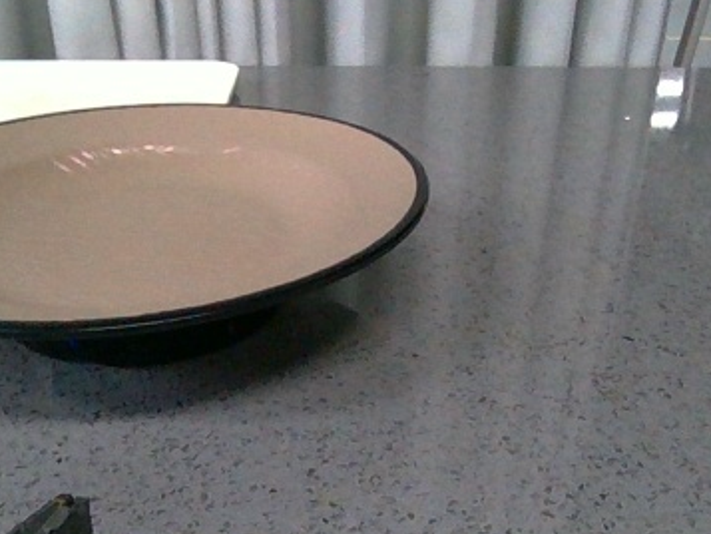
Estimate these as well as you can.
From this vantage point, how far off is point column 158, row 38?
~73.0 cm.
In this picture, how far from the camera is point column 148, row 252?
~32.9 cm.
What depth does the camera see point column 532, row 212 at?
~42.3 cm.
